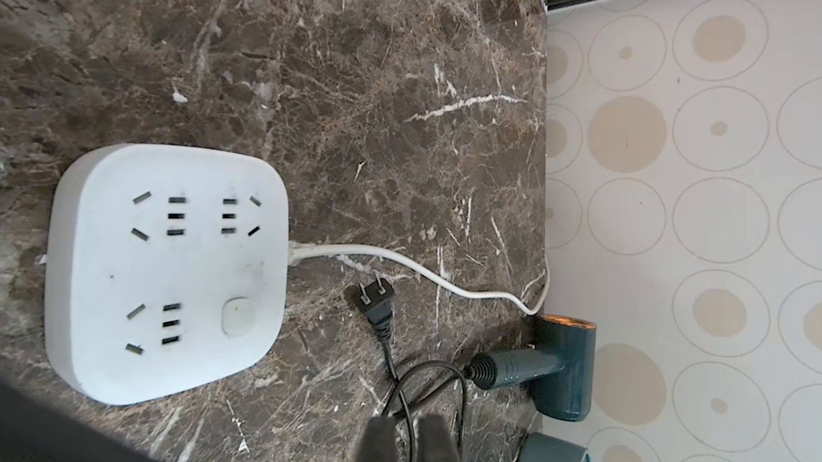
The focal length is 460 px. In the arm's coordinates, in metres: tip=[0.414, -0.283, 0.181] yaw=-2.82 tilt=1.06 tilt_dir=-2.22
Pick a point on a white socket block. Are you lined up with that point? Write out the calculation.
White socket block: pixel (167, 242)
Where the gripper would land if lowered straight down: (105, 336)
Offset right in the picture ≈ 0.022 m
Offset up in the picture ≈ 0.032 m
Picture right, in the arm's axes = (cos(yaw), sin(yaw)) = (cos(-2.82), sin(-2.82)) = (-0.949, -0.316)
Picture up, in the arm's axes = (-sin(yaw), cos(yaw)) = (0.316, -0.949)
Move = offset right × picture right + offset up × picture up = 0.022 × (-0.949, -0.316) + 0.032 × (0.316, -0.949) = (-0.011, -0.037) m
Goal = tip + move = (0.414, -0.283) + (-0.011, -0.037) = (0.403, -0.320) m
Length of the move = √((-0.011)² + (-0.037)²) = 0.039 m
Lined up (within 0.02 m)? 0.039 ≥ 0.02, so no
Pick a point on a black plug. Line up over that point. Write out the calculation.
Black plug: pixel (367, 296)
Where the gripper would land if lowered straight down: (105, 336)
Offset right in the picture ≈ 0.174 m
Offset up in the picture ≈ -0.015 m, ignoring height (the point only appears above the landing spot because of the viewpoint)
Picture right, in the arm's axes = (cos(yaw), sin(yaw)) = (cos(-2.82), sin(-2.82)) = (-0.949, -0.316)
Picture up, in the arm's axes = (-sin(yaw), cos(yaw)) = (0.316, -0.949)
Move = offset right × picture right + offset up × picture up = 0.174 × (-0.949, -0.316) + (-0.015) × (0.316, -0.949) = (-0.170, -0.041) m
Goal = tip + move = (0.414, -0.283) + (-0.170, -0.041) = (0.244, -0.324) m
Length of the move = √((-0.170)² + (-0.041)²) = 0.175 m
Lined up before moving (within 0.02 m)? 0.175 ≥ 0.02, so no
